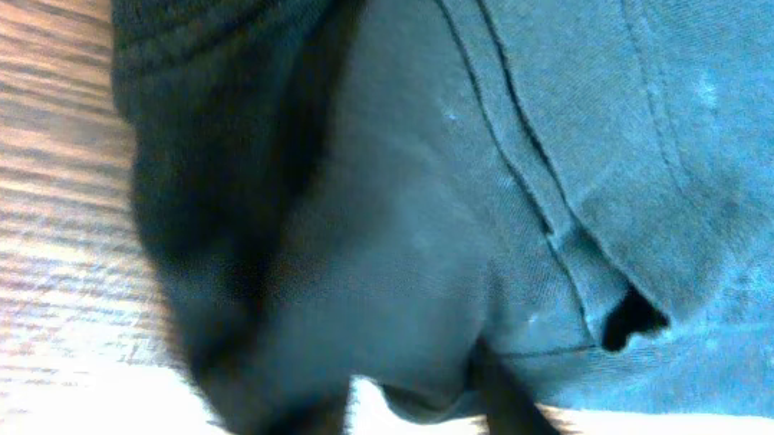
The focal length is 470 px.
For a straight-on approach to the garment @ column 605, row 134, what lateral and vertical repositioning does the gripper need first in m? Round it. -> right 0.04 m, up 0.04 m
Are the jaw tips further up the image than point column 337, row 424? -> yes
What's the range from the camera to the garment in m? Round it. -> 0.10 m
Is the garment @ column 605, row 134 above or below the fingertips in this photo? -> above
